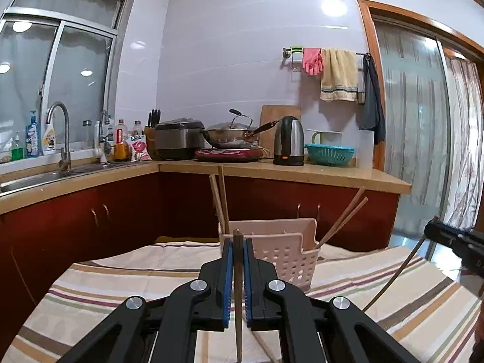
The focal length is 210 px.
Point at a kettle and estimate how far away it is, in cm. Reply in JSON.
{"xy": [289, 131], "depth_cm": 86.7}
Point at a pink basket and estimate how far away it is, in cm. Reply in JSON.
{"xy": [285, 243], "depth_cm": 33.0}
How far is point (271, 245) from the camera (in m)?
0.328
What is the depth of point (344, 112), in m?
1.102
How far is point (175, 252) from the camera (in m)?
0.551
